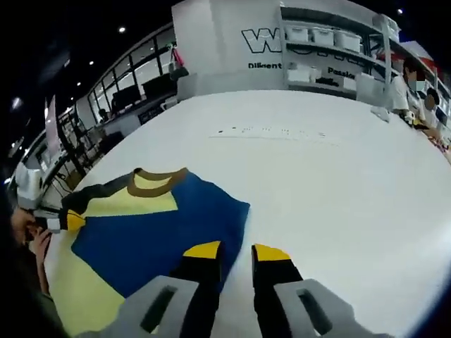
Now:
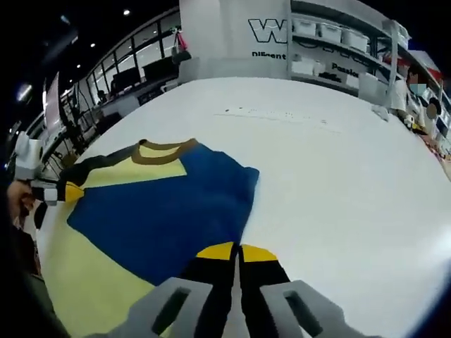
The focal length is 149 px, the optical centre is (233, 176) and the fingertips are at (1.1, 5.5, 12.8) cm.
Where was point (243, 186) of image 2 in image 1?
[233, 222]
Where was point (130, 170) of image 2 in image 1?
[125, 202]
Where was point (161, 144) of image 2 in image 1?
[155, 173]
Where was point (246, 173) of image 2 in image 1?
[237, 207]
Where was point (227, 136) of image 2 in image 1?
[220, 161]
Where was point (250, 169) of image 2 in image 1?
[240, 203]
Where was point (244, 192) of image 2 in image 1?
[234, 229]
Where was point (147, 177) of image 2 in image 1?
[141, 211]
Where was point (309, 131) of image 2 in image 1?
[306, 149]
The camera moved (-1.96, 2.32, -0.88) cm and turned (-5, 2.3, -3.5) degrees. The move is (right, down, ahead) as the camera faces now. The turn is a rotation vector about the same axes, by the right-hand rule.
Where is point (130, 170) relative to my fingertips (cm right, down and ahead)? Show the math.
Match in image 1: (125, 202)
Lens distortion: too large to triangulate
Depth by eye ≈ 19.7 cm
Right of the camera ≈ -16.7 cm
Down from the camera ≈ -0.9 cm
Offset = (right, down, depth) - fingertips = (-16.7, -0.9, 19.7) - (1.1, 5.5, 12.8) = (-17.8, -6.4, 6.9) cm
Would closing now pinch that exact spot? no
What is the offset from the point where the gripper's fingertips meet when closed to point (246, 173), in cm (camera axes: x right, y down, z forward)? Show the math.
Match in image 1: (237, 207)
Lens distortion: small
Without the rotation = (237, 207) rotated by (5, -2.3, 3.5) degrees = (230, 194)
Parallax in y = 194 - 173 = 21 px
Pixels from centre = 194 - 176 = 18 px
Depth = (focal length * move down - pixels from centre * move ahead) / parallax = (149 * 2.32 - 18 * (-0.88)) / 21 = (345.68 - (-15.84)) / 21 = 361.52 / 21 = 17.2 cm
Right of the camera = (x - centre x) * depth / focal length = (246 - 233) * 17.2 / 149 = 1.5 cm
Down from the camera = (y - centre y) * depth / focal length = (173 - 176) * 17.2 / 149 = -0.3 cm
Offset = (right, down, depth) - fingertips = (1.5, -0.3, 17.2) - (1.1, 5.5, 12.8) = (0.4, -5.8, 4.4) cm
Would closing now pinch that exact spot? no
